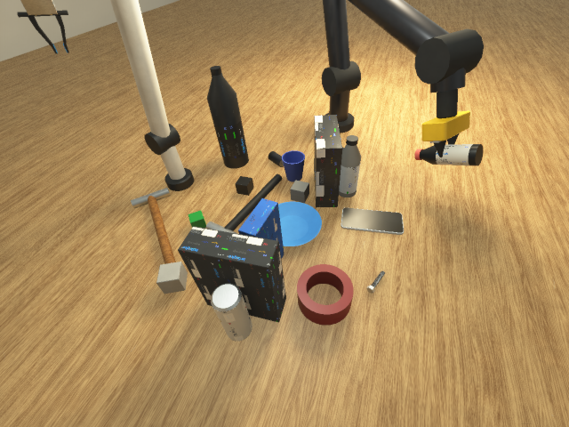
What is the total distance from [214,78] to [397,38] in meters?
0.491

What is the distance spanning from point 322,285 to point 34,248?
78.5cm

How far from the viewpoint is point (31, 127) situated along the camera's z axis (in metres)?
1.322

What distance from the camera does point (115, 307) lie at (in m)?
0.633

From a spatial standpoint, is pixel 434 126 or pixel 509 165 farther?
pixel 509 165

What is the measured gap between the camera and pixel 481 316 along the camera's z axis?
1.845 ft

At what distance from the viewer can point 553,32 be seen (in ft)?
5.776

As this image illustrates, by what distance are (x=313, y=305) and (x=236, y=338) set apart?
0.161 meters

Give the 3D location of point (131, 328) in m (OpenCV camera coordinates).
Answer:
(-0.322, 0.242, 0.595)

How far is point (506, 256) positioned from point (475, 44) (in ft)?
1.569

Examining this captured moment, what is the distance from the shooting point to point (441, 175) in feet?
2.864

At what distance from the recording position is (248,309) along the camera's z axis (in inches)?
22.66

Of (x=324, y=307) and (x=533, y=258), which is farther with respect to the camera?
(x=533, y=258)

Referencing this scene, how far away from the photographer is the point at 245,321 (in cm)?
52.8

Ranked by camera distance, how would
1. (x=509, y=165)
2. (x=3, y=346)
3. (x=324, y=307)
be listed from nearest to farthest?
(x=324, y=307)
(x=3, y=346)
(x=509, y=165)

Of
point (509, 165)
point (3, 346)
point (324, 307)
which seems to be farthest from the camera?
point (509, 165)

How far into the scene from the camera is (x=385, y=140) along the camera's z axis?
3.384 ft

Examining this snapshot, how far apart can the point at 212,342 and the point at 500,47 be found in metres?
2.135

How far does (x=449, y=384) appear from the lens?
0.485 m

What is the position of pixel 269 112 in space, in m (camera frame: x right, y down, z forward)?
(-0.065, -0.448, 1.259)

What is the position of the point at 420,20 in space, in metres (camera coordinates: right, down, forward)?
(0.317, -0.448, 0.660)

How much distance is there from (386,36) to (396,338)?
209.3 centimetres
